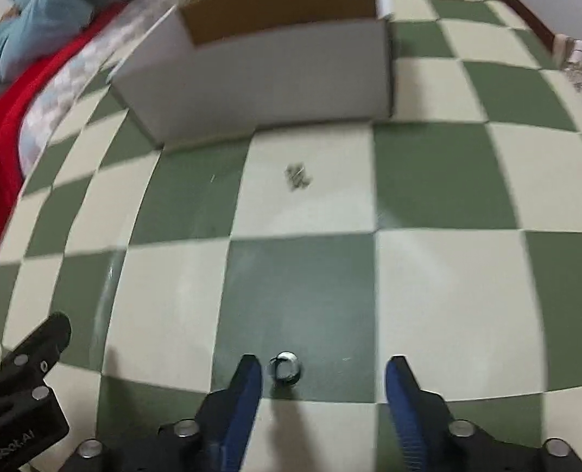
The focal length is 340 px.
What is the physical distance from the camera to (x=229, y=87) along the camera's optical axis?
0.191 m

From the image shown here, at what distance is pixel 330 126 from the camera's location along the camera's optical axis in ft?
0.673

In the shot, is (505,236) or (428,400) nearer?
(428,400)

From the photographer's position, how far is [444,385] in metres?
0.118

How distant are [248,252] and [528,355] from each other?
0.145 metres

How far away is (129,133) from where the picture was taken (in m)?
0.272

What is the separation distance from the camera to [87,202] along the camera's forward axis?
241mm

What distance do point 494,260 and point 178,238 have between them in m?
0.172

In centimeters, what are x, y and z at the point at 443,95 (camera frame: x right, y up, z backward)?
(10.1, 10.1, -20.0)

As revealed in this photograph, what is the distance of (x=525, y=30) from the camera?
0.234 metres

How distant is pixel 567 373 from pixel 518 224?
7.9 cm

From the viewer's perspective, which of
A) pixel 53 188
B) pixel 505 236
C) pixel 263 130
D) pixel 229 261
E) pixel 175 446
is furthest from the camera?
pixel 53 188

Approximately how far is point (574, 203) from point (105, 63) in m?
0.600

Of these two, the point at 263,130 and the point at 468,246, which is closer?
the point at 468,246

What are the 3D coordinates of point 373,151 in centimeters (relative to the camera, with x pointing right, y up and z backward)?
(4.7, 5.0, -18.7)

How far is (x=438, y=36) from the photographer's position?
0.791ft

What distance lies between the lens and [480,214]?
0.151 m

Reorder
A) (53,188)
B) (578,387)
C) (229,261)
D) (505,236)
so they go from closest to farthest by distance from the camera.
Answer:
(578,387)
(505,236)
(229,261)
(53,188)

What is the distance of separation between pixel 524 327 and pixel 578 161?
0.124 m

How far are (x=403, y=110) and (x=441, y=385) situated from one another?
0.545 feet

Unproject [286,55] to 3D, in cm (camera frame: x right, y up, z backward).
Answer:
(-0.5, 10.1, -16.7)

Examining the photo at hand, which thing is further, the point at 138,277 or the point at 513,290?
the point at 138,277

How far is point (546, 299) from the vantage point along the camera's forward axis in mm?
121
